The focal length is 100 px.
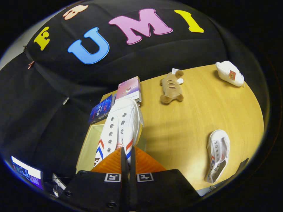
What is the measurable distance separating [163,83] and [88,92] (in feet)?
2.585

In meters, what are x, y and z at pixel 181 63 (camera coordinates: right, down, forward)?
(0.313, -0.365, 0.625)

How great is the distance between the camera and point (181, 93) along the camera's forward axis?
0.445 metres

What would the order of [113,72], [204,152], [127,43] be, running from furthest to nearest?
[113,72] > [127,43] > [204,152]

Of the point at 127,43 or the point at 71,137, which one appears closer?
the point at 127,43

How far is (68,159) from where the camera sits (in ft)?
2.040

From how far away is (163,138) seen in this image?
372 millimetres

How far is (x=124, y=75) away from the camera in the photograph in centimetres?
74.7

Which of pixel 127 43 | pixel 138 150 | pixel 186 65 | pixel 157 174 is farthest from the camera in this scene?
pixel 186 65

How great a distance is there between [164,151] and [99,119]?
19.18 inches

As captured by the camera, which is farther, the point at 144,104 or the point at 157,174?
the point at 144,104

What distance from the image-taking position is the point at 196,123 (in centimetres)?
34.1

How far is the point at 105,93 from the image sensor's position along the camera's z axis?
925 millimetres

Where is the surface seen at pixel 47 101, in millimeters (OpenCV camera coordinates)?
(-980, -68, 655)

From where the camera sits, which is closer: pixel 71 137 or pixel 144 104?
pixel 144 104

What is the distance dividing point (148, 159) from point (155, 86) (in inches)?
22.93

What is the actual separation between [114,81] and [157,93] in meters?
0.424

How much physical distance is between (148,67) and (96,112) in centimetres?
54.4

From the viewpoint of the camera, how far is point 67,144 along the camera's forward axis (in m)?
0.706

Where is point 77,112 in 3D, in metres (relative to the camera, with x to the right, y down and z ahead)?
(-0.733, 0.083, 0.949)

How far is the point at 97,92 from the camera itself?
0.914m

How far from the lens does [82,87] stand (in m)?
0.856

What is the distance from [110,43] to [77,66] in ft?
1.240
